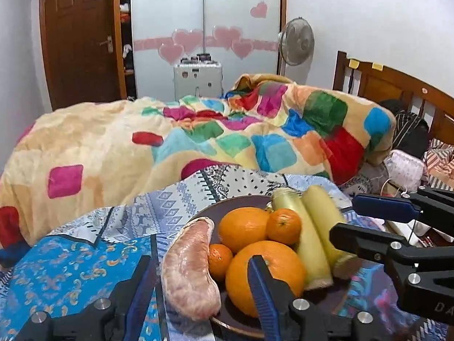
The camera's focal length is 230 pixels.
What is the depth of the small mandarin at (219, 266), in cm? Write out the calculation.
Real span ≈ 3.4 cm
Endpoints: (218, 280), (222, 244)
Span in the image = √((222 - 218)² + (280 - 244)²) = 36 px
Distance from the camera = focal length × real span / span in the image = 230 × 3.4 / 36 = 21.7 cm
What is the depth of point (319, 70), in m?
1.433
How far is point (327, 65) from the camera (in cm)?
133.8
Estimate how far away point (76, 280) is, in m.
0.218
